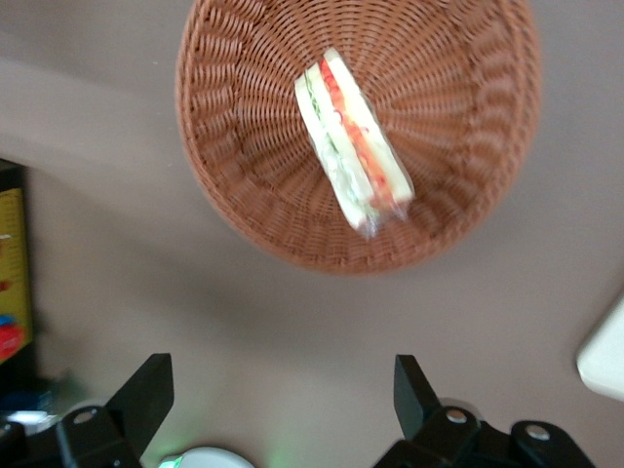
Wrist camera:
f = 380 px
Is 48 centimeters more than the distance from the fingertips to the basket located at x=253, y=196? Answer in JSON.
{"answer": true}
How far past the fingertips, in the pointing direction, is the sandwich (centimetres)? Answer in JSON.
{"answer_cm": 12.7}
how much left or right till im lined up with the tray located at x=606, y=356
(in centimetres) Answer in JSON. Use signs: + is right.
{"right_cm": 33.0}
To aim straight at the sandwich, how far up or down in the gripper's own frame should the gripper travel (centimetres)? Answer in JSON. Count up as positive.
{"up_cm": 9.9}
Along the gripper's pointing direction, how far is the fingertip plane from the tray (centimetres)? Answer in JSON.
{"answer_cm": 22.7}
